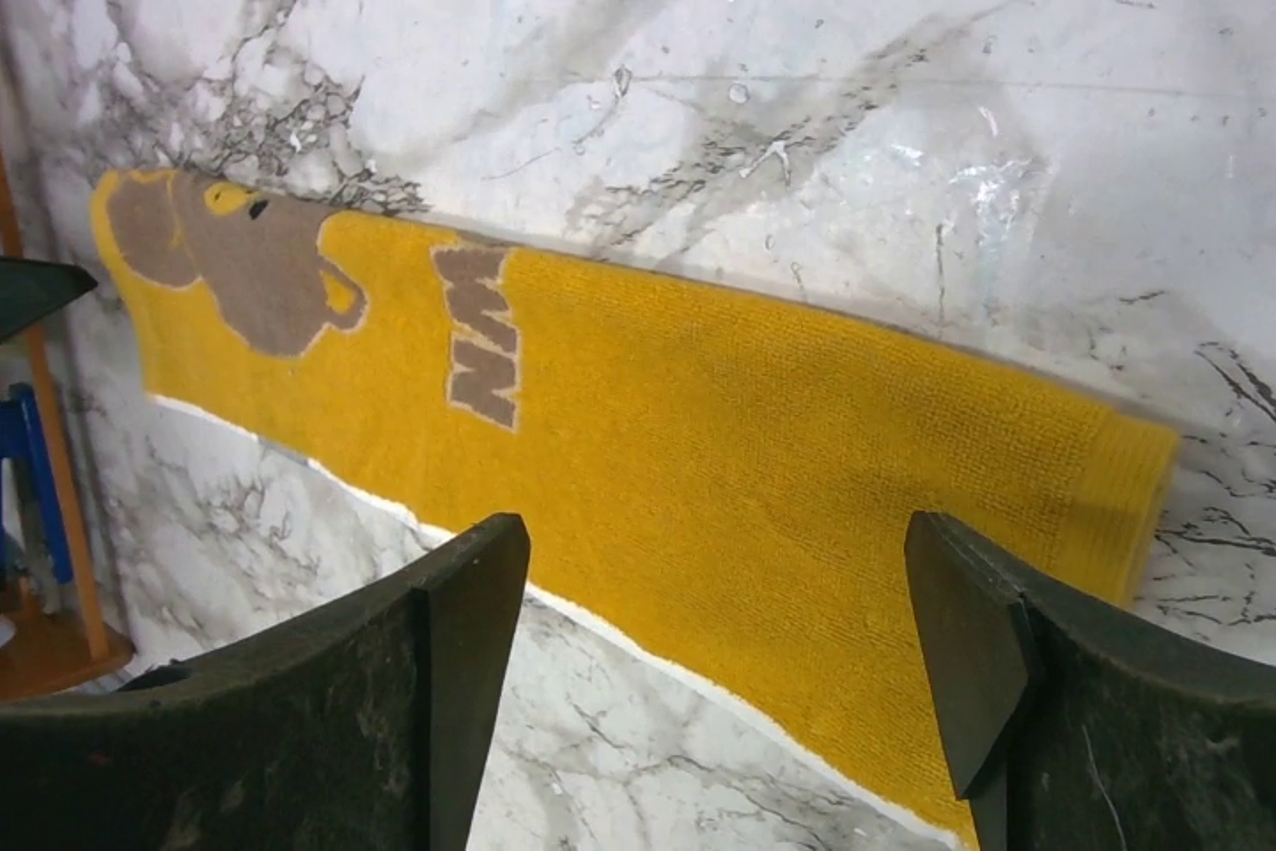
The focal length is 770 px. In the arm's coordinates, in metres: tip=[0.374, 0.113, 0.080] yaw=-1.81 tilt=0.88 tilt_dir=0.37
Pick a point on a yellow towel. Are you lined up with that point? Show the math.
Yellow towel: at (713, 433)
Spot straight below the gripper: (857, 463)
Gap right in the picture: about -0.046 m
Gap up in the picture: about 0.003 m
Picture right, in the arm's axes = (cos(yaw), sin(yaw)) = (cos(-1.81), sin(-1.81)) = (-0.237, -0.972)
Picture up, in the arm's axes = (-sin(yaw), cos(yaw)) = (0.972, -0.237)
Move = gap right * picture right + gap up * picture up = -0.046 * (-0.237, -0.972) + 0.003 * (0.972, -0.237) = (0.014, 0.044) m
New position = tip + move = (0.374, 0.113) + (0.014, 0.044) = (0.388, 0.157) m
Distance to move = sqrt(0.014^2 + 0.044^2) = 0.046 m
Lined up (within 0.02 m)? 0.046 >= 0.02, so no
